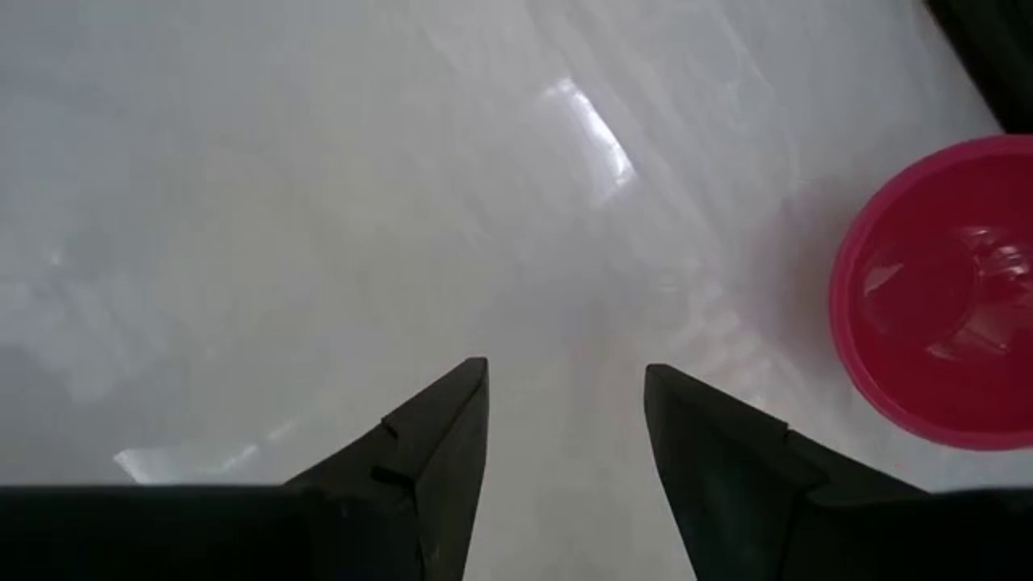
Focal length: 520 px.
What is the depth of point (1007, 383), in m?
0.209
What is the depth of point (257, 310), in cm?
26.7
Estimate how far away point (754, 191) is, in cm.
23.2
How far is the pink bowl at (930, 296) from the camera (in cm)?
20.0
